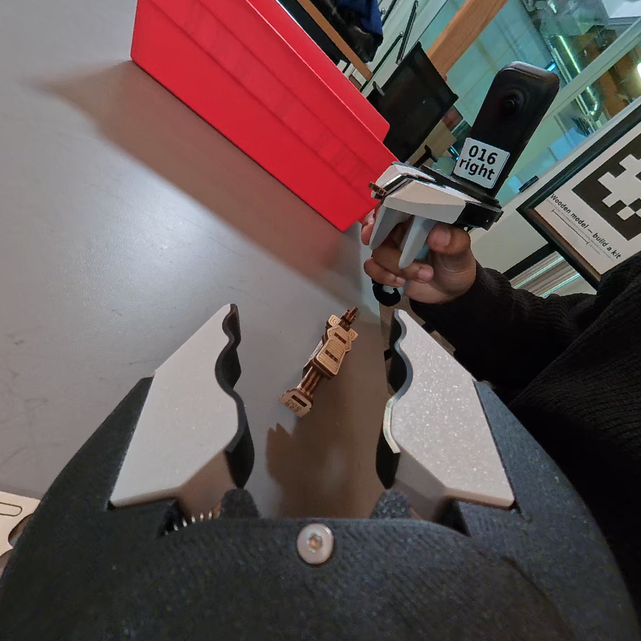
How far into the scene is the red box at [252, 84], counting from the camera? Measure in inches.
I'd say 11.6 in.

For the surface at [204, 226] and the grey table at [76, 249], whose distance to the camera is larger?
The surface at [204, 226] is further.

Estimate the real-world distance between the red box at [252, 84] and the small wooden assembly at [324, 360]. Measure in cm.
Close to 28.0 cm.

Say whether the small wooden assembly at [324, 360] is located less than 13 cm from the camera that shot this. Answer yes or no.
no

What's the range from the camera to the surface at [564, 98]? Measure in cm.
Its depth is about 303.2 cm.

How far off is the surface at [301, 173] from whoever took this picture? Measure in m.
It's roughly 0.348 m from the lens.

